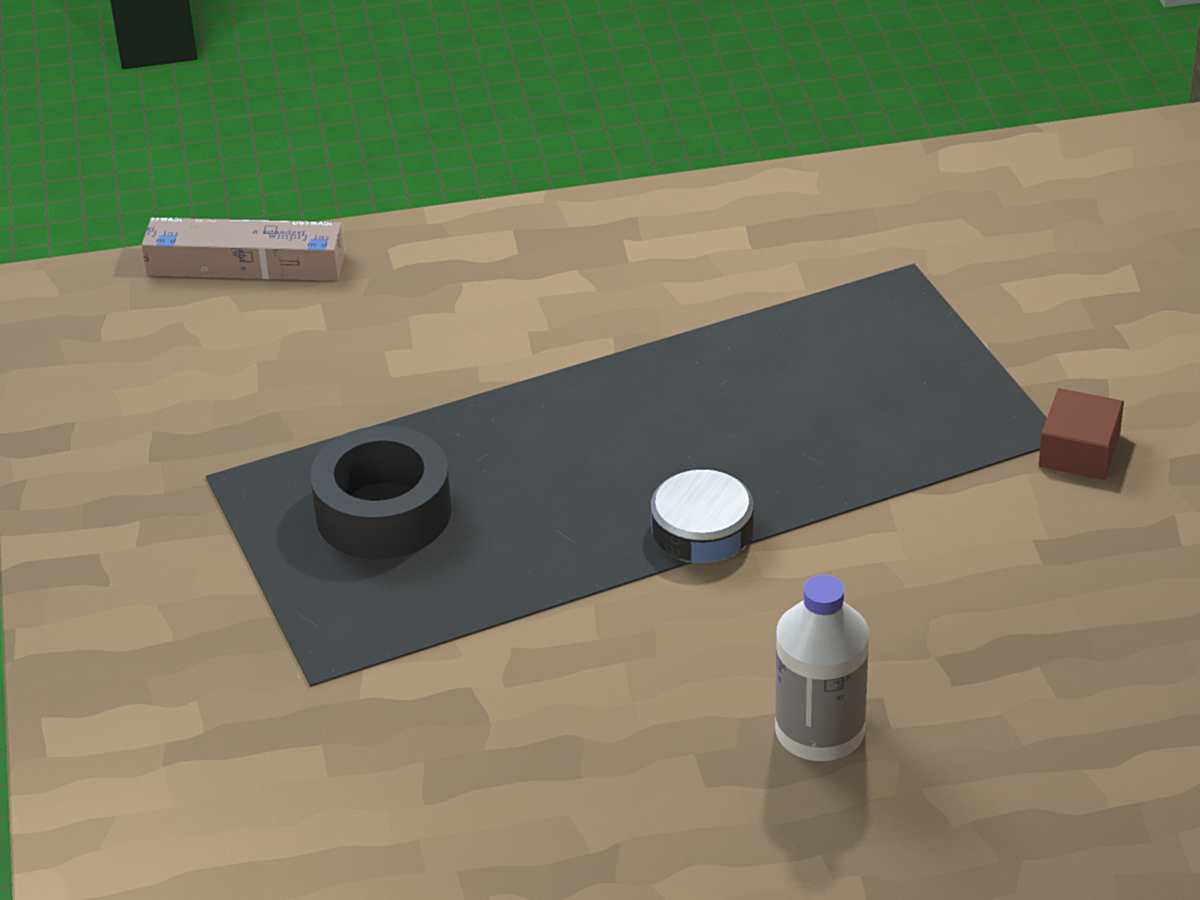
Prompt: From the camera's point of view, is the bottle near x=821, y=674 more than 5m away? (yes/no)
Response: No.

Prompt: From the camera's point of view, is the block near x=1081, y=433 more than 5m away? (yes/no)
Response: No.

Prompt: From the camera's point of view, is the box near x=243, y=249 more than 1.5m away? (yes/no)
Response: Yes.

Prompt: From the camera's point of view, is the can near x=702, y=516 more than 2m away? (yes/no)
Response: Yes.

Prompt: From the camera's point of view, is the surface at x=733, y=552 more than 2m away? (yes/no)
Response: Yes.

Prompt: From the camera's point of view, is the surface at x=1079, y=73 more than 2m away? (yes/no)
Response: Yes.

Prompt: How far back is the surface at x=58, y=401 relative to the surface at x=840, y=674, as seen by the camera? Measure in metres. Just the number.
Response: 0.41

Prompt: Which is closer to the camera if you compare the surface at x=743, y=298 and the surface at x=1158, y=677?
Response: surface at x=1158, y=677

